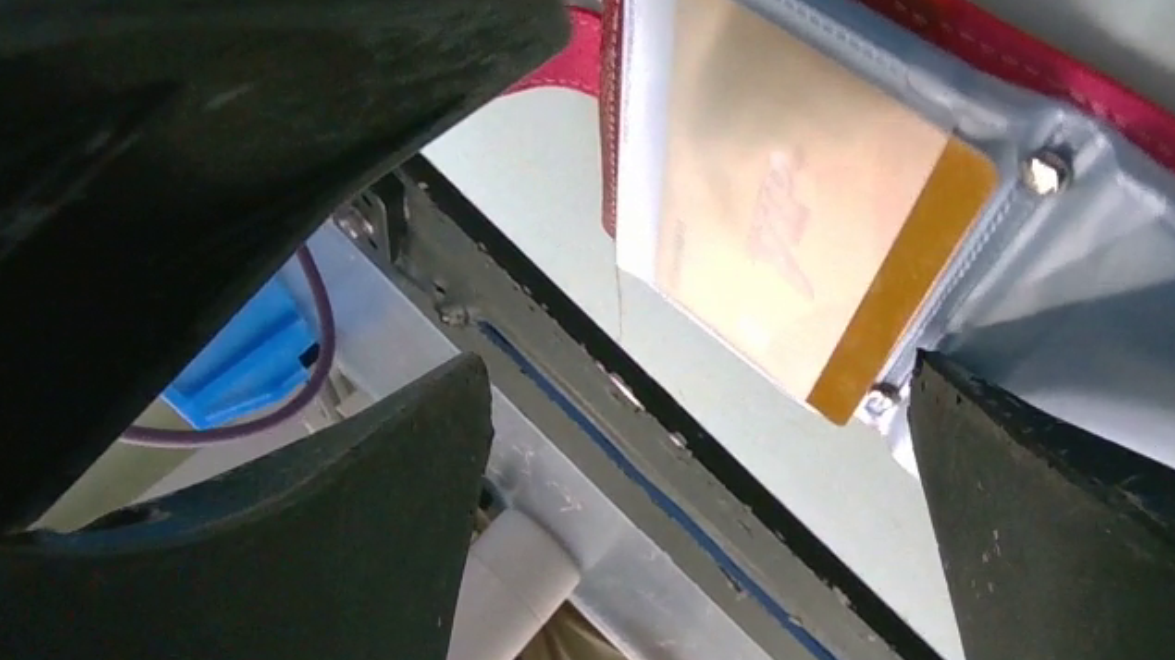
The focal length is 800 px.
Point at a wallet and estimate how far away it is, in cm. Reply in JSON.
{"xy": [1118, 270], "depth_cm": 10.9}
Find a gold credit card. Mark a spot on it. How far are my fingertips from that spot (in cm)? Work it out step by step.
Where the fingertips would meet: pixel (699, 365), depth ≈ 14.9 cm
Gold credit card: pixel (824, 191), depth ≈ 12.9 cm
Forward = object depth - fingertip depth = 12.9 - 14.9 = -2.0 cm
Right of the fingertips ≈ 2.0 cm
Down from the fingertips ≈ -3.0 cm
Straight-line distance = √(forward² + right² + down²) = √((-2.0)² + 2.0² + (-3.0)²) = 4.1 cm
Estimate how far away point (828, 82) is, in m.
0.113
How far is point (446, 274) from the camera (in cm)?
31.6
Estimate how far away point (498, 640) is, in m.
0.535
